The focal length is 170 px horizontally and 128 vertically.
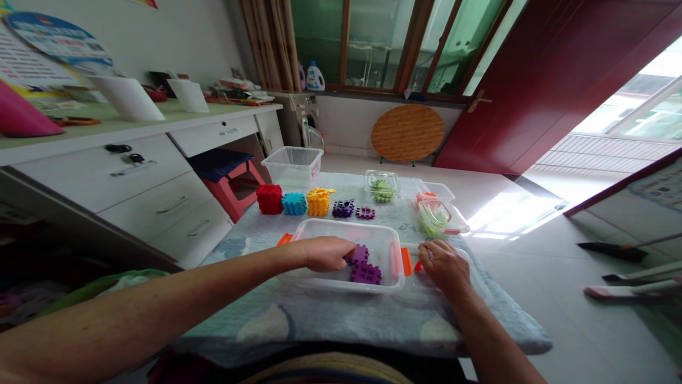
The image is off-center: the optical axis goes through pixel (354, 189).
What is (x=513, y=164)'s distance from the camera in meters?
2.329

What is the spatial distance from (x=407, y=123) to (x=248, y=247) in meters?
1.967

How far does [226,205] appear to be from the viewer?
88.0 cm

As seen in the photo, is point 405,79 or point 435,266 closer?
point 435,266

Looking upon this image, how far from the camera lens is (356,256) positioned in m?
0.347

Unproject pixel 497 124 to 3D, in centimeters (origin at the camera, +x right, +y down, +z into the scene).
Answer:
(154.4, -92.7, 178.6)

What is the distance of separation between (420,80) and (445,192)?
9.758 feet

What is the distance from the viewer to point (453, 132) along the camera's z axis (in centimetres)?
189.4

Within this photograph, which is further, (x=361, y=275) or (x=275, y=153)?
(x=275, y=153)

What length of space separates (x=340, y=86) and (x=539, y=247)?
267.6 cm

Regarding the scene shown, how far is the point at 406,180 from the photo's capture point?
72.9cm

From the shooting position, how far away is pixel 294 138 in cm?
139.1

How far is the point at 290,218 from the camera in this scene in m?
0.458

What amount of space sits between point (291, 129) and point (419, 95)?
4.850 ft

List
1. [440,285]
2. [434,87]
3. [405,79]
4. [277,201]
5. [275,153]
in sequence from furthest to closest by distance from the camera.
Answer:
1. [434,87]
2. [405,79]
3. [275,153]
4. [277,201]
5. [440,285]

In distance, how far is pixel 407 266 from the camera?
0.287 metres

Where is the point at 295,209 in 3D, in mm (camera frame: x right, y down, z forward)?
(-162, 72, 448)

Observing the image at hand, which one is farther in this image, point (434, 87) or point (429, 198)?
point (434, 87)

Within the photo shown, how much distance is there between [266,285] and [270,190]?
0.864 ft

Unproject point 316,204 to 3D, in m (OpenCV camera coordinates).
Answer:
(-0.101, 0.051, 0.436)

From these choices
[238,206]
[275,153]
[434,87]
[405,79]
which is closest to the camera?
[275,153]

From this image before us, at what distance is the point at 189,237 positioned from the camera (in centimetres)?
70.4

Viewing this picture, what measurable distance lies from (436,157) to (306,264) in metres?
2.384
